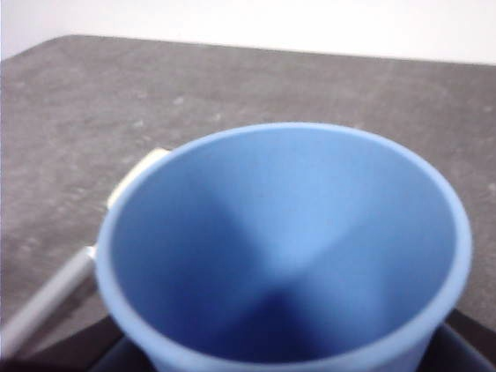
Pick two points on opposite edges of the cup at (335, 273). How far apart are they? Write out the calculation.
Physical size ≈ 6.8 cm
Edges: (96, 273), (469, 273)
Apparent size = 469 - 96 = 373 px
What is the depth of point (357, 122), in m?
0.48
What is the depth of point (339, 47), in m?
0.63
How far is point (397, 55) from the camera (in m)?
0.60
